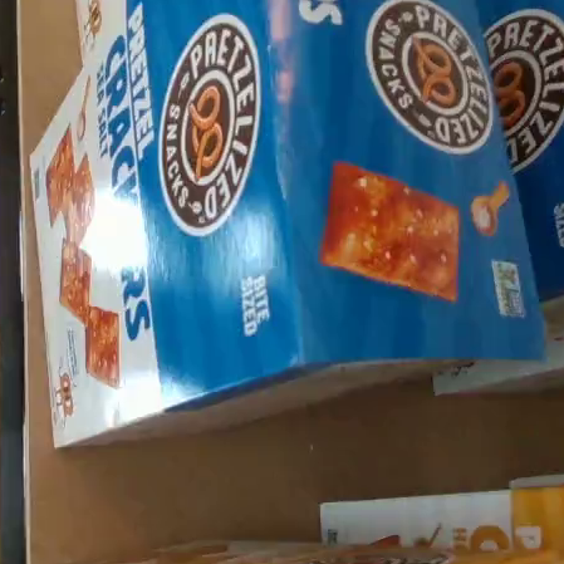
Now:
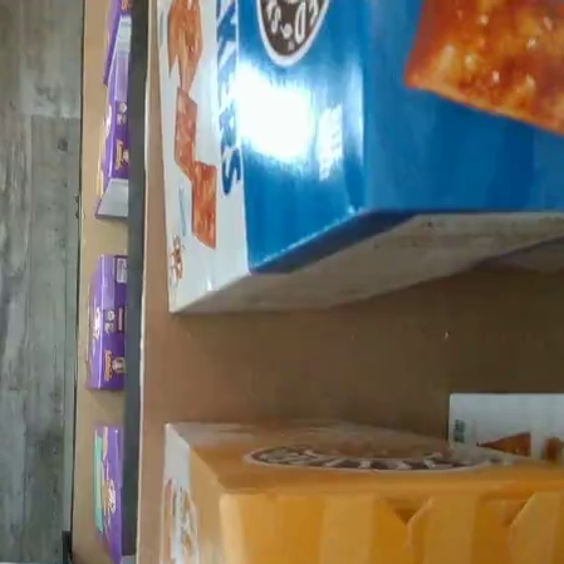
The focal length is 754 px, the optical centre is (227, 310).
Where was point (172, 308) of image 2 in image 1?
[58, 444]
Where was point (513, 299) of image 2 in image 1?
[363, 411]
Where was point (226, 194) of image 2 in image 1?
[132, 338]
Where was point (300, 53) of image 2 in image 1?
[213, 227]
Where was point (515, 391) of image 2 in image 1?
[374, 495]
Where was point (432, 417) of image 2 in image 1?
[307, 528]
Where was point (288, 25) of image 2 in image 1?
[197, 203]
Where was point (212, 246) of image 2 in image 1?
[115, 386]
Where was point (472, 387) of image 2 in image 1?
[338, 496]
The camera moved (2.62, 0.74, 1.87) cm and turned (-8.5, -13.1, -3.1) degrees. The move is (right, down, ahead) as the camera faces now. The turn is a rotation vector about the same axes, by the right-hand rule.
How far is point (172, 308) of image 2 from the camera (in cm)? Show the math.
Match in image 1: (58, 444)
Lens distortion: small
Corrected for the turn = (58, 444) rotated by (8.5, 13.1, 3.1) degrees = (231, 324)
Shift in x = 231 - 172 = 59 px
Pixels from centre = 231 - 227 = 4 px
Depth = (focal length · move right - pixels from centre · move ahead) / shift = (754 · 2.62 - 4 · 1.87) / 59 = (1975.48 - 7.48) / 59 = 1968 / 59 = 33.4 cm
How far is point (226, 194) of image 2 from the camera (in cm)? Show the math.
Match in image 1: (132, 338)
Lens distortion: small
Corrected for the turn = (132, 338) rotated by (8.5, 13.1, 3.1) degrees = (307, 225)
Shift in x = 307 - 226 = 81 px
Pixels from centre = 307 - 227 = 80 px
Depth = (focal length · move right - pixels from centre · move ahead) / shift = (754 · 2.62 - 80 · 1.87) / 81 = (1975.48 - 149.6) / 81 = 1825.88 / 81 = 22.5 cm
